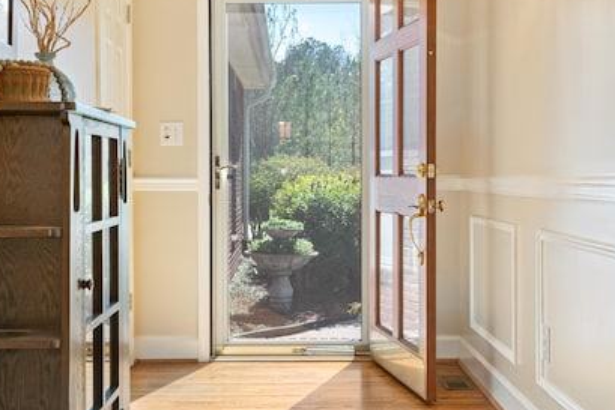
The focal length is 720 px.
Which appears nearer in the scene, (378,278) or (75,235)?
(75,235)

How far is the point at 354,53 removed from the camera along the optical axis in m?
3.90

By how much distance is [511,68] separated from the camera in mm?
2953

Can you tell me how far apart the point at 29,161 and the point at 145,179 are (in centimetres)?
205

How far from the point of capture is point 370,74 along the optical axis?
381 cm

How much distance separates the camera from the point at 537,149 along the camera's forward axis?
263 cm

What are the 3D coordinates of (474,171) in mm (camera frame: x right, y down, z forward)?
(813, -162, 3539)

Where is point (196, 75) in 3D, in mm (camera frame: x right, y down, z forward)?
(-582, -676, 3743)

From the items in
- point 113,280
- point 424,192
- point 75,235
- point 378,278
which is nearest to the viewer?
point 75,235

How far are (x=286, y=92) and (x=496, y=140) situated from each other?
1.23 m

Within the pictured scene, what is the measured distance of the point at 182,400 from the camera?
3.19m

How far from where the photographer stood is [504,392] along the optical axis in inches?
121

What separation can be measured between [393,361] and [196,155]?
1437 mm

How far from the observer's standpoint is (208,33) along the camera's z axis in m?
3.75

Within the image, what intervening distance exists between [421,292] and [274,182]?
43.6 inches

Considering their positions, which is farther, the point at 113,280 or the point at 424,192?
the point at 424,192

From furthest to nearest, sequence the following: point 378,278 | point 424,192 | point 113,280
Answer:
1. point 378,278
2. point 424,192
3. point 113,280

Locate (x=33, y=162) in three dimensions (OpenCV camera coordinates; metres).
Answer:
(-0.65, -0.10, 1.69)

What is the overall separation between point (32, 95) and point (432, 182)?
1.84 meters

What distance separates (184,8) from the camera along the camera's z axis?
12.2ft

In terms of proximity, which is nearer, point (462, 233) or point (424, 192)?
point (424, 192)

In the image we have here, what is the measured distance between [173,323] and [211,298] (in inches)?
9.3

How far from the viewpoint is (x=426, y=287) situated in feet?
10.3
